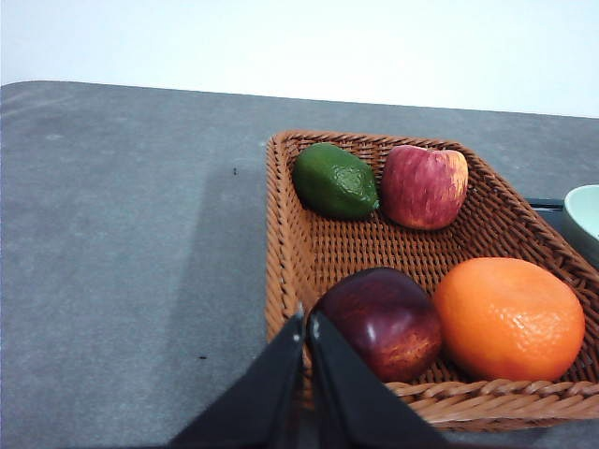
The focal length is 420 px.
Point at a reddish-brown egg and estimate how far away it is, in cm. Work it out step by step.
Position in the image: (378, 323)
Endpoints: (346, 278), (430, 364)
Apparent size = √((430 - 346)² + (364 - 278)²) = 120 px
True size ≈ 5.8 cm
Depth = focal length · true size / apparent size = 420 · 5.8 / 120 = 20.3 cm
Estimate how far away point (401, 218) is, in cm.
35.6
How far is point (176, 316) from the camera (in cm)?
28.1
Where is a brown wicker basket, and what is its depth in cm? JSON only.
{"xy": [290, 245], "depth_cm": 24.8}
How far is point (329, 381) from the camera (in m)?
0.088
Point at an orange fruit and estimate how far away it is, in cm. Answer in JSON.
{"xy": [508, 318], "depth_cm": 21.2}
